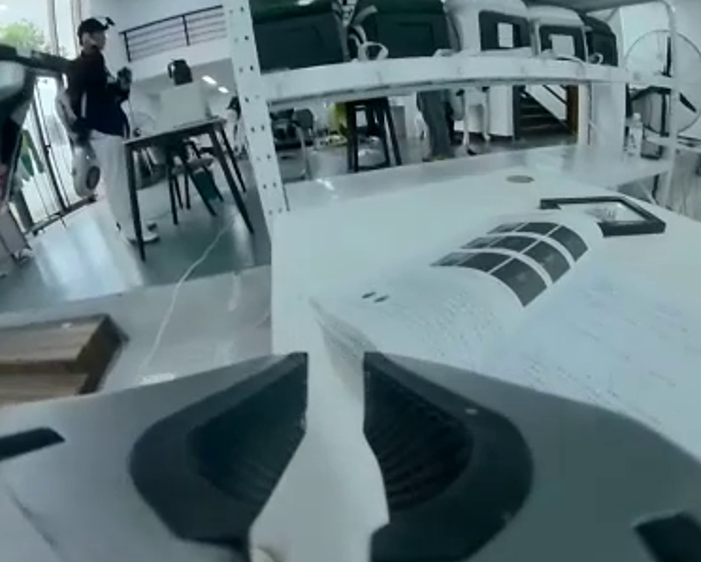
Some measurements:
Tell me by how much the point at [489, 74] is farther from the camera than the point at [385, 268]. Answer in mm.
197
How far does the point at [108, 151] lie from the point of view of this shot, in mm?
1332
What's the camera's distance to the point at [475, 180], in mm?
558
